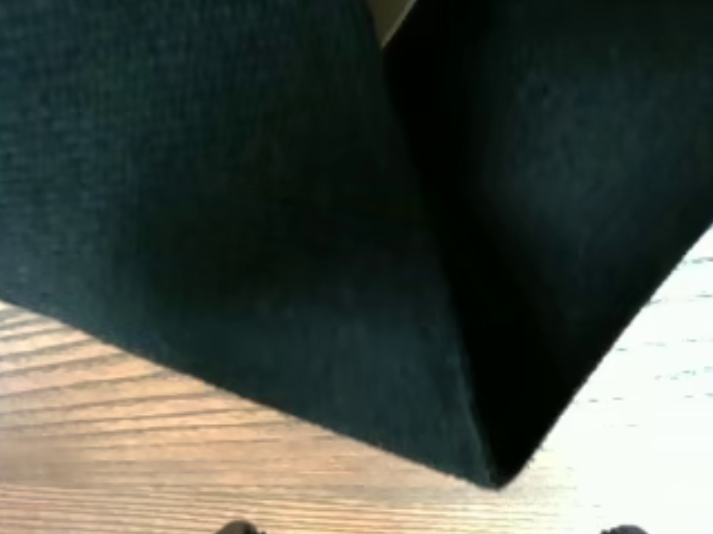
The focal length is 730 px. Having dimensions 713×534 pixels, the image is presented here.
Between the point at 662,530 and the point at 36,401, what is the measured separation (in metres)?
0.190

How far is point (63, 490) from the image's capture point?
0.919 ft

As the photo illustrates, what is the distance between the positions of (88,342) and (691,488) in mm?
162

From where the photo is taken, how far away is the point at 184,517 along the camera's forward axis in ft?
0.876

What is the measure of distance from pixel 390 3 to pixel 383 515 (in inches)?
6.46

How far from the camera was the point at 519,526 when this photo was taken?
206mm

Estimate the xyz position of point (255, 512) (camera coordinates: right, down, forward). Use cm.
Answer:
(-3.3, 8.4, 24.8)

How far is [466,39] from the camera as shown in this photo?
0.333 ft

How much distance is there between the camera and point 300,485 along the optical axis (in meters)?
0.226

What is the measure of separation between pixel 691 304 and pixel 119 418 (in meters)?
0.170

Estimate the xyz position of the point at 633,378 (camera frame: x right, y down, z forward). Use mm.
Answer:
(60, 24, 150)

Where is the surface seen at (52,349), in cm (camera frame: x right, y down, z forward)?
(-8.3, 2.3, 20.9)

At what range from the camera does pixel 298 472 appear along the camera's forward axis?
22.1 cm

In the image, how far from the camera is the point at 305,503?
234 mm

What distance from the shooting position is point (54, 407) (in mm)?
234

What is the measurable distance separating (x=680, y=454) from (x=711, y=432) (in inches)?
0.46

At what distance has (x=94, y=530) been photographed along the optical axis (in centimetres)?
30.2
